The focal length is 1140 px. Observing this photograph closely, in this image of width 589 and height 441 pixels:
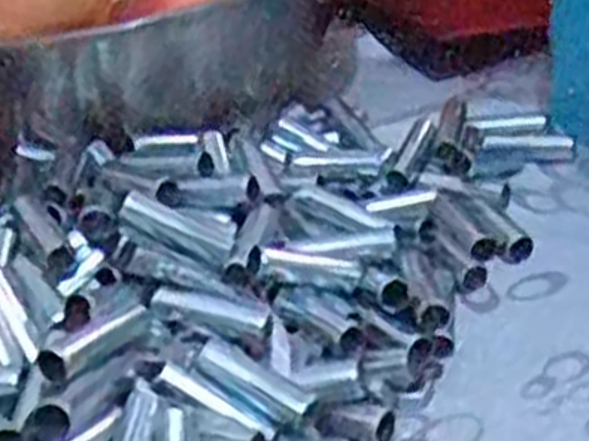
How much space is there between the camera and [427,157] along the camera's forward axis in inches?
18.60

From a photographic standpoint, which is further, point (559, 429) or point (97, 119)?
point (97, 119)

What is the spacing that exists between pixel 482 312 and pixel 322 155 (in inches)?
4.26

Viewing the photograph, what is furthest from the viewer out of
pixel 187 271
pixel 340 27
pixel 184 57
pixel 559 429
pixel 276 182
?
pixel 340 27

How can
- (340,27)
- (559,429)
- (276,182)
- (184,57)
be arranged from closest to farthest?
1. (559,429)
2. (276,182)
3. (184,57)
4. (340,27)

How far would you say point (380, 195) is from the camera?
1.512ft

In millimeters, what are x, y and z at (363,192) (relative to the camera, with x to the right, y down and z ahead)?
(28, -11, 465)

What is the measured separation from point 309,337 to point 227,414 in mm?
47

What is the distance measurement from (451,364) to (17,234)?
152mm

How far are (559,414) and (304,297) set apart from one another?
3.66 inches

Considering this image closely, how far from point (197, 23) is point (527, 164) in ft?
0.49

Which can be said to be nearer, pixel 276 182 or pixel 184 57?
pixel 276 182

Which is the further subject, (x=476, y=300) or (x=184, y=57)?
(x=184, y=57)

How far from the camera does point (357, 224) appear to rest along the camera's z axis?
1.376 ft

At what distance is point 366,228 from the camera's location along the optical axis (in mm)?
416

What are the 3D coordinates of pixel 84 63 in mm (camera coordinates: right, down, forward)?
(-87, -66, 486)

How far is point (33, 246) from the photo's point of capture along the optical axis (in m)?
0.39

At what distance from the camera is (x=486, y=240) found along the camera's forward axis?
1.373ft

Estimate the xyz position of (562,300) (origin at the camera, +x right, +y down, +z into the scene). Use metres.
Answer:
(0.094, 0.028, 0.394)

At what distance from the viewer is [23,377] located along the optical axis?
1.117 ft

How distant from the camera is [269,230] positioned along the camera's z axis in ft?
1.36

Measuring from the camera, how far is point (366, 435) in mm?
349

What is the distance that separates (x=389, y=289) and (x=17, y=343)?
0.385ft
